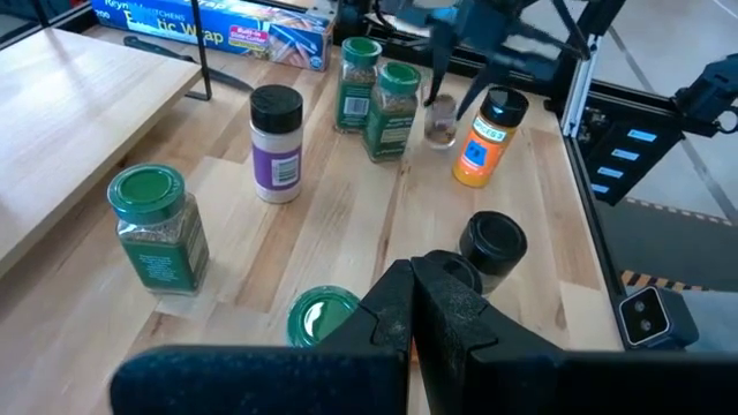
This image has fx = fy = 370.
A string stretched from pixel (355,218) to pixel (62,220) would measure 0.27 m.
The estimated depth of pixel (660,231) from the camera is 1.88 m.
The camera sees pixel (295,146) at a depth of 0.34 m.
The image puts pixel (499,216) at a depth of 0.28 m.
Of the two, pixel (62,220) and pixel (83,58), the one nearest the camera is pixel (62,220).
